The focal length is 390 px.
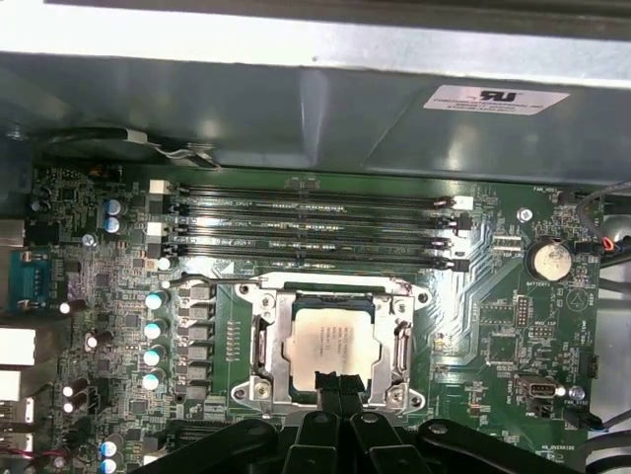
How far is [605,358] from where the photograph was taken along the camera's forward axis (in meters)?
0.23

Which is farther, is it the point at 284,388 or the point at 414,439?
the point at 284,388

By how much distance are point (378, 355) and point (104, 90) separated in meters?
0.17

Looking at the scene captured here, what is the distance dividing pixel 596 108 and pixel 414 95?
0.05 meters

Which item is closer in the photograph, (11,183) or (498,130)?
(498,130)

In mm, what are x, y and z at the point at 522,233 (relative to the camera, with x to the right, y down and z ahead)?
(112, -4, 209)

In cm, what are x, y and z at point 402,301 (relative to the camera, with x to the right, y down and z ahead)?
(4.6, 3.1, 20.3)

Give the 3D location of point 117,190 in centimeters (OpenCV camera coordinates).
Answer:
(-10.5, -2.7, 20.5)

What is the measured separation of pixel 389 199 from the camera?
0.672ft

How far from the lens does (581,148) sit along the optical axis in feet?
0.45

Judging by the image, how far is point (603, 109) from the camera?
9.7cm

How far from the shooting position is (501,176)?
7.93 inches

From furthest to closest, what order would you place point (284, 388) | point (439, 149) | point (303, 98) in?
point (284, 388) → point (439, 149) → point (303, 98)

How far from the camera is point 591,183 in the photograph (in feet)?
0.66

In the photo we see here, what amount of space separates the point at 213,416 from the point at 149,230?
104mm

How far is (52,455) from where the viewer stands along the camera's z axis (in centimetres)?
19.7

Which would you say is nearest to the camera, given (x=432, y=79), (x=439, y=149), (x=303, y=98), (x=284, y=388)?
(x=432, y=79)

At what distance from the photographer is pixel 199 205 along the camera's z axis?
203mm

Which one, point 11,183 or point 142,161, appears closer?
point 11,183

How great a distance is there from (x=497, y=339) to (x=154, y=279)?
0.19 metres

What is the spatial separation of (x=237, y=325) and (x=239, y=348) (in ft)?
0.04

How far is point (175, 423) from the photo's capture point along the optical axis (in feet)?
0.68
